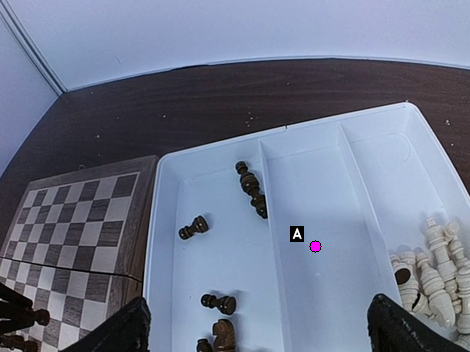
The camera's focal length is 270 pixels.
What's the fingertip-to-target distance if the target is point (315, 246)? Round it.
approximately 13 cm

